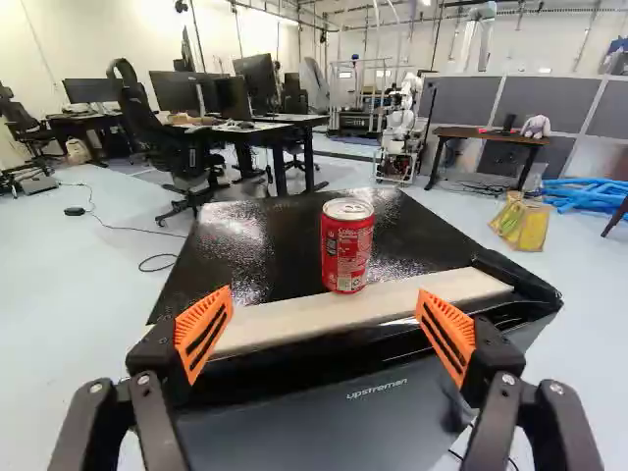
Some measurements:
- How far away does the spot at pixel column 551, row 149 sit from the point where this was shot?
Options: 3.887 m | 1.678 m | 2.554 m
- 2.554 m
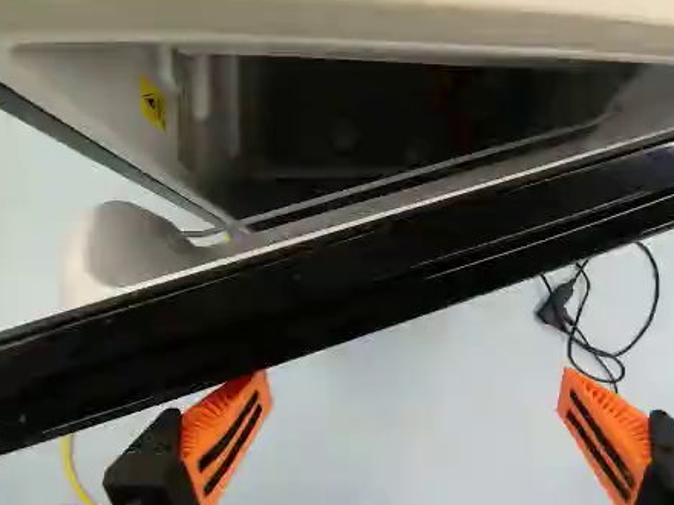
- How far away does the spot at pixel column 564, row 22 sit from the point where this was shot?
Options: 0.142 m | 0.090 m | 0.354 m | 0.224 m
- 0.142 m
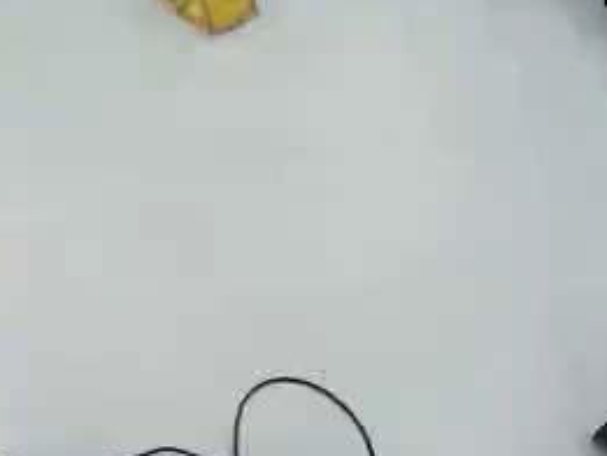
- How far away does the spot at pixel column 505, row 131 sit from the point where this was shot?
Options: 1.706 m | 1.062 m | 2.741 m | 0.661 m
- 1.706 m
